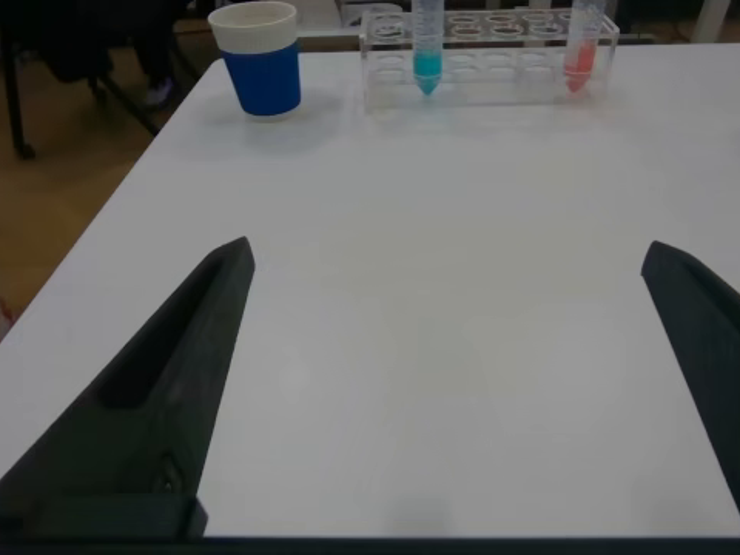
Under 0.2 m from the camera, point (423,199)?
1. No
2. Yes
1.

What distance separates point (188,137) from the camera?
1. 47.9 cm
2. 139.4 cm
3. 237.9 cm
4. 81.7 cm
1.

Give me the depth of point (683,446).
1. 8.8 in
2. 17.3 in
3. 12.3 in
1.

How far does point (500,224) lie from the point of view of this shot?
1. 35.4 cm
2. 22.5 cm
1.

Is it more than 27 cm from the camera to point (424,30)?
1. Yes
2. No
1.

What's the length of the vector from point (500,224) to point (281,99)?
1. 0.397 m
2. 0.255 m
2.

